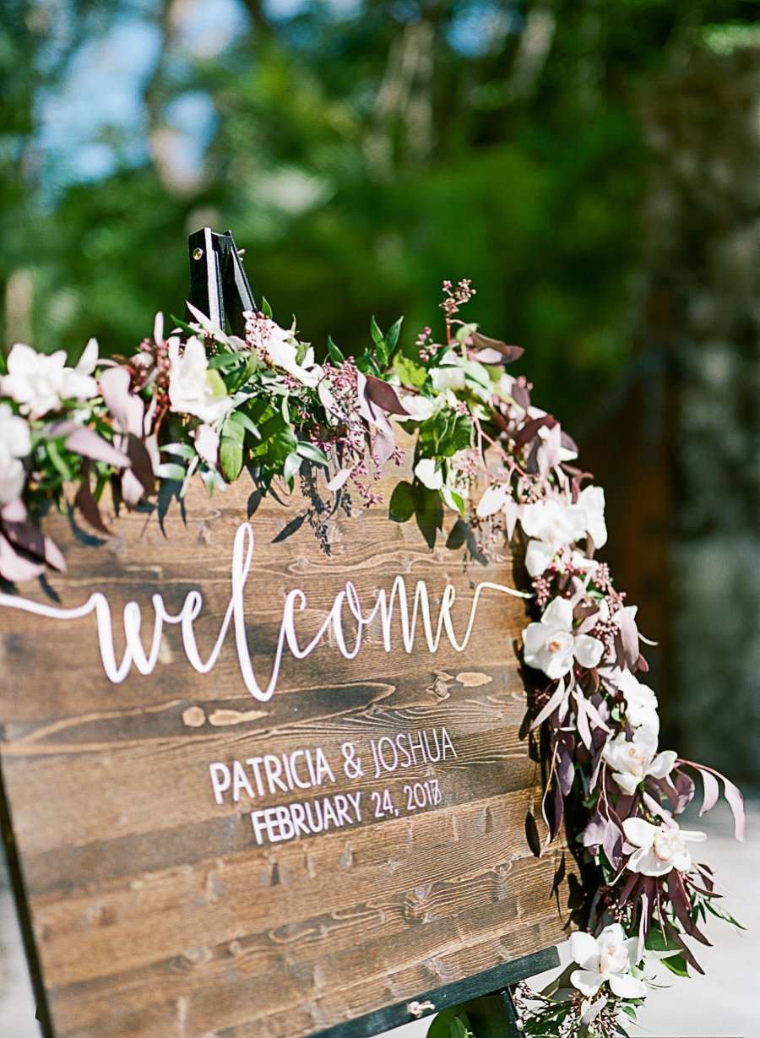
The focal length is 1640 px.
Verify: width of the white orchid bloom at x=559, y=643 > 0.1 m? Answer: No
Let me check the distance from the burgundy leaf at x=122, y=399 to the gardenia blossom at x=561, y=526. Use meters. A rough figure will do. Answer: 0.5
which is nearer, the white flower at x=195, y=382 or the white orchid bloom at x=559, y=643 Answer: white flower
